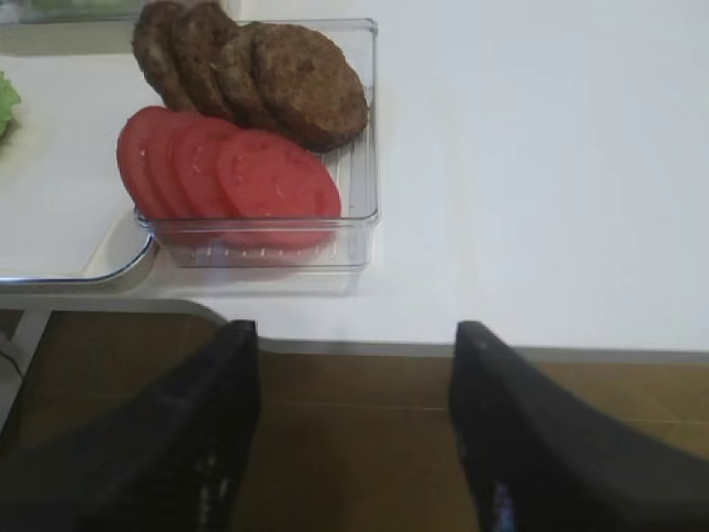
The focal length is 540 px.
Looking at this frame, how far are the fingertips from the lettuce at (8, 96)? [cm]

Estimated at 39.3 centimeters.

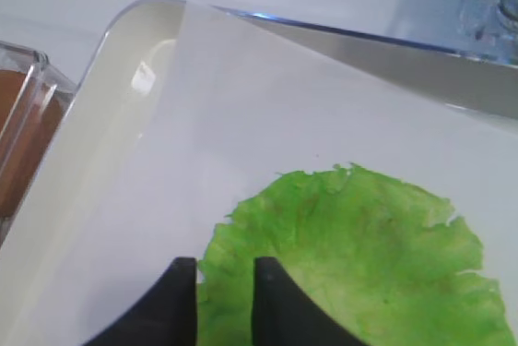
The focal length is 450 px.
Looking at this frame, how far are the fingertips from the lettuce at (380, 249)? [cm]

Estimated at 5.6 centimeters.

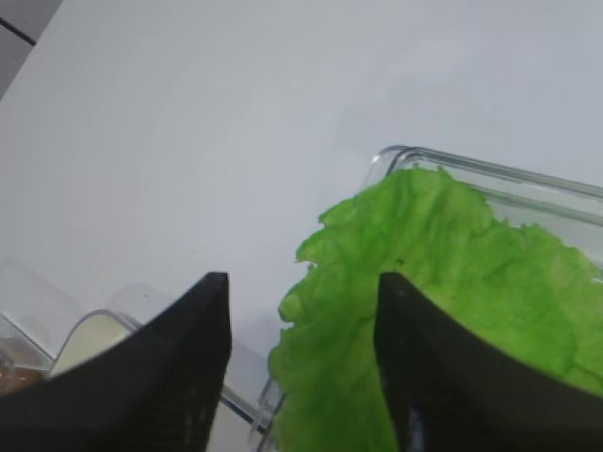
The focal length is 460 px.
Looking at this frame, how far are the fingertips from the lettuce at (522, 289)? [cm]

Estimated at 9.7 centimeters.

